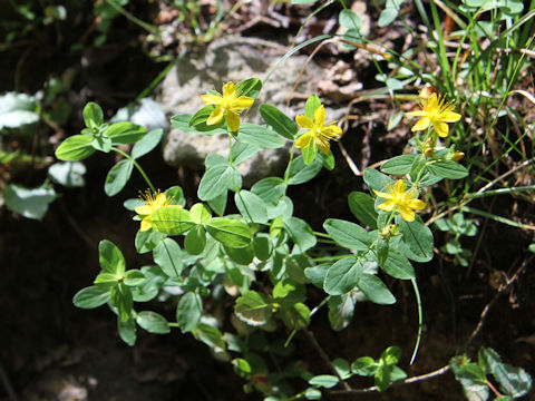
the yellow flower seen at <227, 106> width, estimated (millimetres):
18
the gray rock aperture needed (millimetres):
70
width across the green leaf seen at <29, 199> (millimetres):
15
